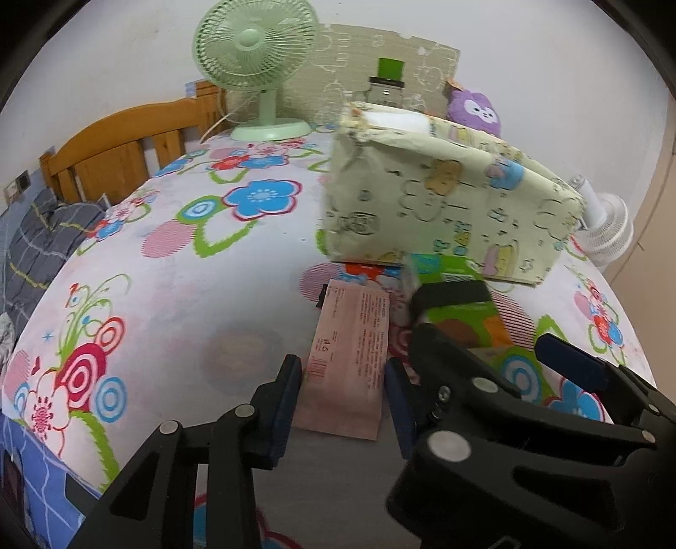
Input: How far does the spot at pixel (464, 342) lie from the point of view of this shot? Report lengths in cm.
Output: 11.9 cm
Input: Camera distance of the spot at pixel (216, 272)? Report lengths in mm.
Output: 169 mm
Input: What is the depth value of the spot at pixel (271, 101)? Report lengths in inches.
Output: 15.8 in
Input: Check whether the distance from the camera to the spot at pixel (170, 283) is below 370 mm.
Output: Yes
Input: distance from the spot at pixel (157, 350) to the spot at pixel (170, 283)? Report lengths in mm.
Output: 56 mm
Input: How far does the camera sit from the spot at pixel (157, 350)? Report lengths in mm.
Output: 123 mm
